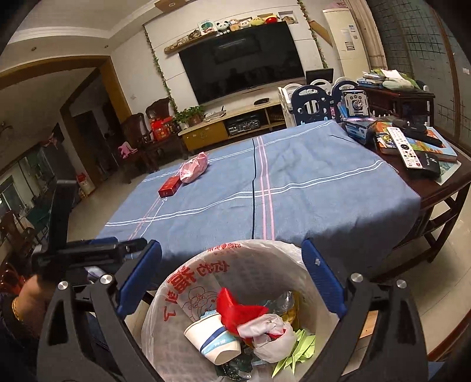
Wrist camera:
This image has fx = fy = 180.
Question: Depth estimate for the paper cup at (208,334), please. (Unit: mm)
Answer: 230 millimetres from the camera.

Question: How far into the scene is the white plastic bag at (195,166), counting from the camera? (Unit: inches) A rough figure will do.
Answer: It's 23 inches away.

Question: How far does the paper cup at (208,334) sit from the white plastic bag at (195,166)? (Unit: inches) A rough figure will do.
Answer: I get 19 inches.

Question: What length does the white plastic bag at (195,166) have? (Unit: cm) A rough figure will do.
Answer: 11 centimetres, roughly.

